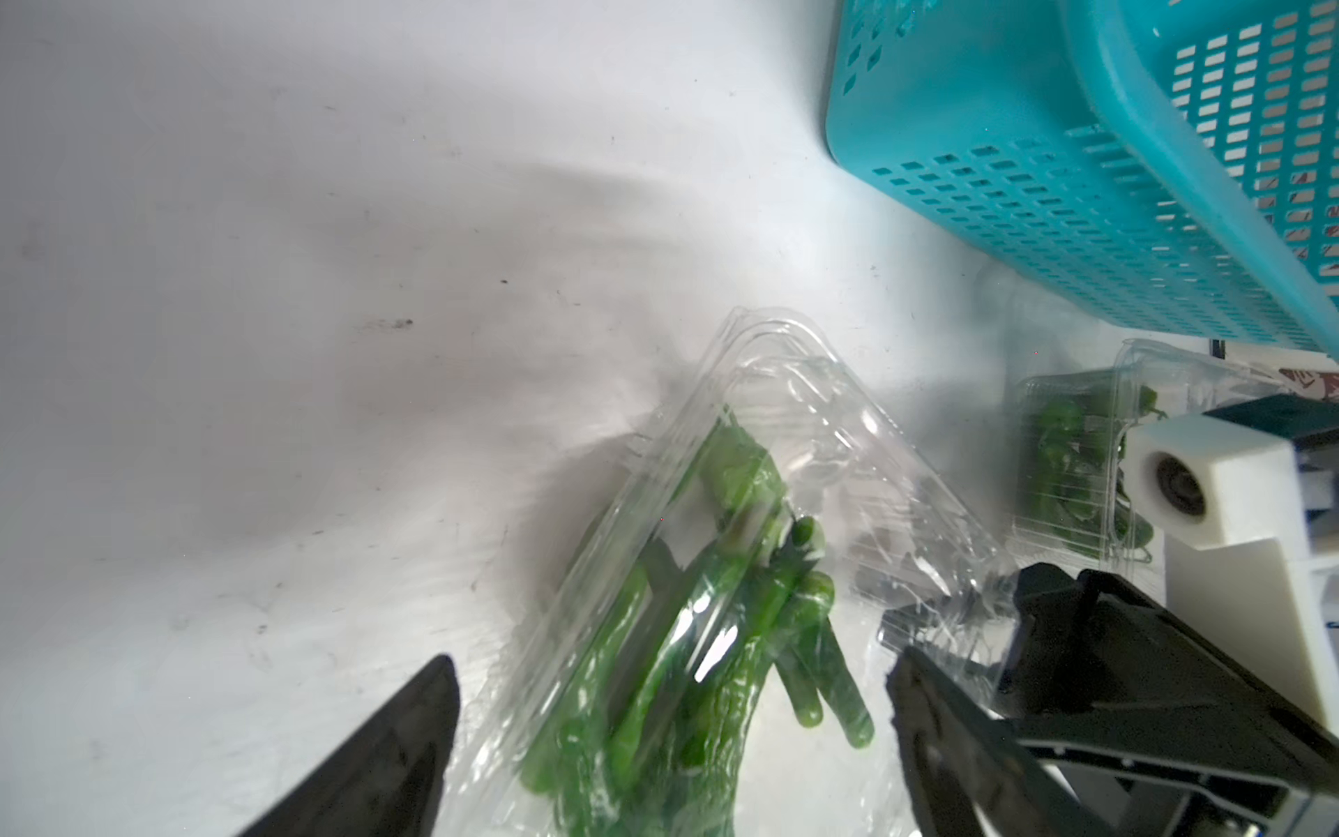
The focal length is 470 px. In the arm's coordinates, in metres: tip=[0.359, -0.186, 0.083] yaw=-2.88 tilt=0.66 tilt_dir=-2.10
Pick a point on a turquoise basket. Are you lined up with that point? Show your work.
Turquoise basket: pixel (1109, 91)
Where the gripper would land, going straight down: (607, 613)
Gap right in the picture ≈ 0.079 m
Gap up in the picture ≈ 0.111 m
Picture right, in the arm's axes = (cos(yaw), sin(yaw)) = (cos(-2.88), sin(-2.88)) = (-0.966, -0.259)
Picture up, in the arm's axes = (-sin(yaw), cos(yaw)) = (0.259, -0.966)
Move = gap right × picture right + gap up × picture up = 0.079 × (-0.966, -0.259) + 0.111 × (0.259, -0.966) = (-0.048, -0.128) m
Target = tip + move = (0.359, -0.186) + (-0.048, -0.128) = (0.311, -0.314) m
Length of the move = √((-0.048)² + (-0.128)²) = 0.137 m
Lined up (within 0.02 m)? 0.137 ≥ 0.02, so no
